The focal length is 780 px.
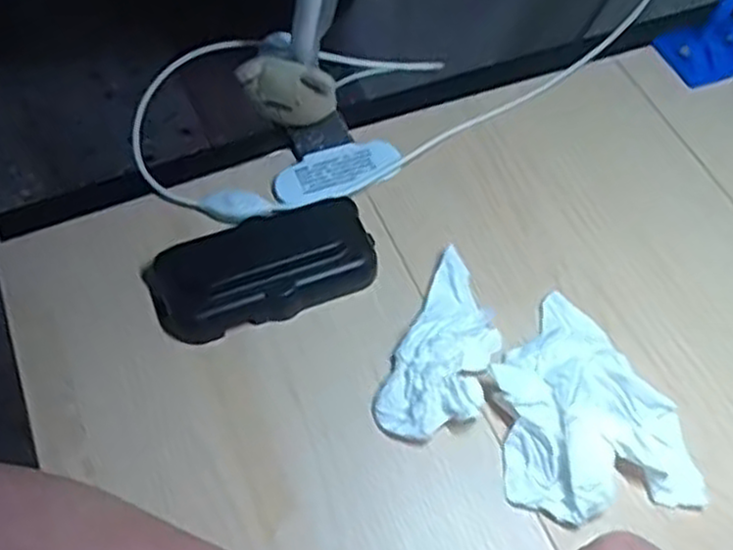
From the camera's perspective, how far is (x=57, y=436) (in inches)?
13.98

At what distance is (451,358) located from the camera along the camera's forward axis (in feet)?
1.198

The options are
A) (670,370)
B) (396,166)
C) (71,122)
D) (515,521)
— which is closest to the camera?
(515,521)

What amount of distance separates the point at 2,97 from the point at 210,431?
123.6 cm

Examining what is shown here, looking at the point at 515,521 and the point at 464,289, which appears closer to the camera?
the point at 515,521

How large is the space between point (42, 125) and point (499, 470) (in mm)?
1261

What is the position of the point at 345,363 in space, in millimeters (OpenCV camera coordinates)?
(-10, 42, 376)

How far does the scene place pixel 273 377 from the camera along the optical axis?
1.233ft

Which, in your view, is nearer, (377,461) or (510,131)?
(377,461)

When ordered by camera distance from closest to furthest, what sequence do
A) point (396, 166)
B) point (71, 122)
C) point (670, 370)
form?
point (670, 370) < point (396, 166) < point (71, 122)

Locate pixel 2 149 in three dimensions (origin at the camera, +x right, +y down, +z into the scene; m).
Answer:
(-0.640, -0.220, 1.345)

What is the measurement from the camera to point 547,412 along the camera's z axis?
0.355m

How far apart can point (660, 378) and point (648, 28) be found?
25.4 centimetres

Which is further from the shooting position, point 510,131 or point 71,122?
point 71,122

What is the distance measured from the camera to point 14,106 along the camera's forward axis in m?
1.383

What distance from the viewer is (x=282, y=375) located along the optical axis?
1.236 feet

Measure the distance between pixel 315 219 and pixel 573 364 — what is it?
0.145 m

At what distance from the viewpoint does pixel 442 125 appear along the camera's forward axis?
1.493 ft

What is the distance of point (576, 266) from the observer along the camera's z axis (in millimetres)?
422

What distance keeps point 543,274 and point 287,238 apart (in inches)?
5.42

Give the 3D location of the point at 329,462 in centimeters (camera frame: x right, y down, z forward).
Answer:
(-1.7, 8.4, 35.4)

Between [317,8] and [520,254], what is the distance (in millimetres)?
167

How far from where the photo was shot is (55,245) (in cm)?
40.1
